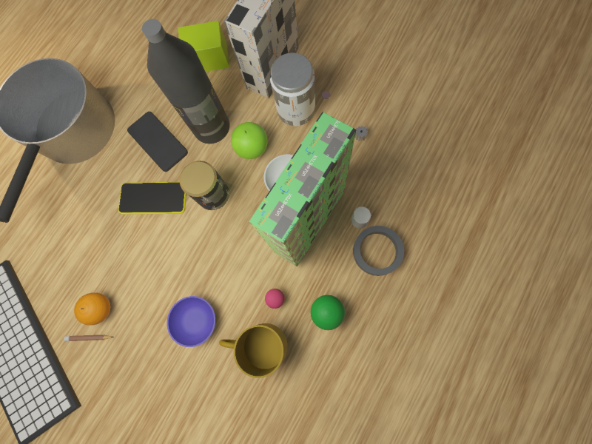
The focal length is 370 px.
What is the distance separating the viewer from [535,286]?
727mm

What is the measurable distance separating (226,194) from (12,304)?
0.506 meters

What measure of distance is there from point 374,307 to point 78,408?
624mm

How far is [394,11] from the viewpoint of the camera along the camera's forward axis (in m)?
0.894

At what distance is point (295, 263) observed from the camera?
0.707 meters

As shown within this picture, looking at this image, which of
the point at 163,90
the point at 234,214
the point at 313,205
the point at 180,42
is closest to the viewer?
the point at 313,205

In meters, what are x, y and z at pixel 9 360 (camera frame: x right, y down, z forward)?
(-0.586, 0.283, 0.747)

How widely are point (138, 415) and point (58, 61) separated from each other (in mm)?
760

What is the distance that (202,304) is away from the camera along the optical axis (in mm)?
750

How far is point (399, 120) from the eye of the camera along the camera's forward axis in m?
0.827

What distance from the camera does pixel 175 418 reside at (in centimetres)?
71.4

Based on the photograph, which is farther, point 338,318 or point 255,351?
point 255,351

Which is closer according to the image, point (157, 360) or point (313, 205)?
point (313, 205)

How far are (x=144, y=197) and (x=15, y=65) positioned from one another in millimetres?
520

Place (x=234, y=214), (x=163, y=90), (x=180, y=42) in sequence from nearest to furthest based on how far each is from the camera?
(x=180, y=42) < (x=163, y=90) < (x=234, y=214)

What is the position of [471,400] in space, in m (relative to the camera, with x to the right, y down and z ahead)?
(0.330, 0.336, 0.688)

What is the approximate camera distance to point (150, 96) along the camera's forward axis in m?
0.884

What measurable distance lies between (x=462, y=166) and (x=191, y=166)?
0.572 metres

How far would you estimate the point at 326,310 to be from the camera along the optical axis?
26.69 inches

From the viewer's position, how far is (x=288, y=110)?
2.534ft

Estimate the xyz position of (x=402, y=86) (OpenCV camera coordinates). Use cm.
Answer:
(24.6, -31.2, 84.6)

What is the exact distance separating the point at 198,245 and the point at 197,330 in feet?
0.580

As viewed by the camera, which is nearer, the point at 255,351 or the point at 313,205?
the point at 313,205
